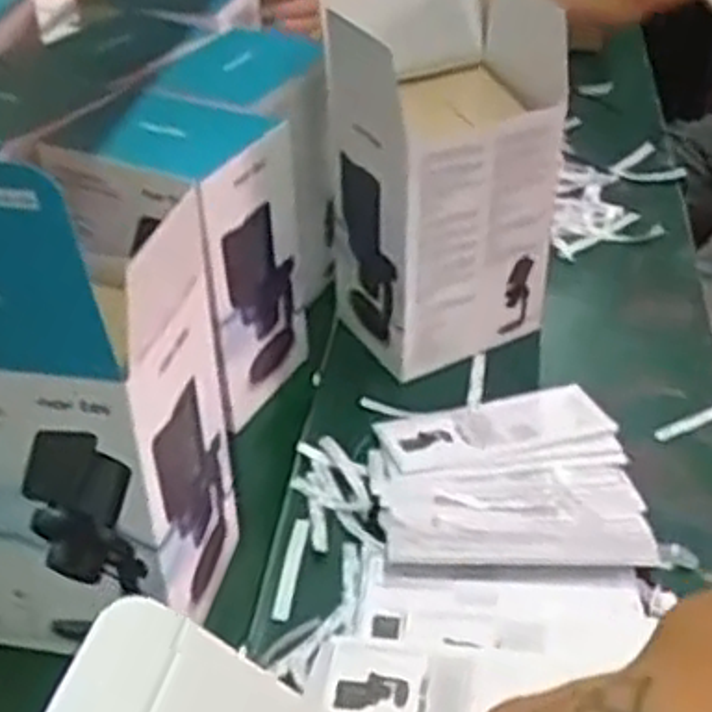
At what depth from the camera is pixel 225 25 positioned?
38.96 inches

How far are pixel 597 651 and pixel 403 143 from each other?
1.238 feet

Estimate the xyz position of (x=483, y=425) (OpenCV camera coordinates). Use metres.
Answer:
(0.103, 0.056, 0.861)

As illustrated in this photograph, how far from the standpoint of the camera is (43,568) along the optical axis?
67.3cm

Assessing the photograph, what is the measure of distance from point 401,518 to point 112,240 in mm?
304

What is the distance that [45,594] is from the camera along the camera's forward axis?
2.248 ft

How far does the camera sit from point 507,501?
763mm

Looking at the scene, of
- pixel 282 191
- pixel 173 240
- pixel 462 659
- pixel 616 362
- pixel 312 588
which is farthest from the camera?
pixel 616 362

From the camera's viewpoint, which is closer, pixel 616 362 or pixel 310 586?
pixel 310 586

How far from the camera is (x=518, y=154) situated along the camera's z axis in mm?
846

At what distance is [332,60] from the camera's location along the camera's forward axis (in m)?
0.826

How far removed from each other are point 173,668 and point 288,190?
1.808 feet

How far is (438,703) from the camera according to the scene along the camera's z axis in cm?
64.1

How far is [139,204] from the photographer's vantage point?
30.45 inches

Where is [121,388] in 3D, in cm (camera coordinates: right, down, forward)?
(-12.1, 1.6, 56.4)

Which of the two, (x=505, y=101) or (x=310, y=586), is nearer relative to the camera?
(x=310, y=586)

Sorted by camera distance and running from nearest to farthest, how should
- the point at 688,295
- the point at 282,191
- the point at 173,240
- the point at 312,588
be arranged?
the point at 173,240 → the point at 312,588 → the point at 282,191 → the point at 688,295

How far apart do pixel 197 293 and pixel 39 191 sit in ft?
0.572

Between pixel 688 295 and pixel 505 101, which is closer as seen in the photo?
pixel 505 101

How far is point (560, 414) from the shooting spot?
2.797ft

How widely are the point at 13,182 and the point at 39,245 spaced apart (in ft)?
0.113

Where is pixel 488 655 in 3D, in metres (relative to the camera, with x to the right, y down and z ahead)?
(0.082, 0.182, 0.662)

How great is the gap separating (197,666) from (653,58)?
52.54 inches
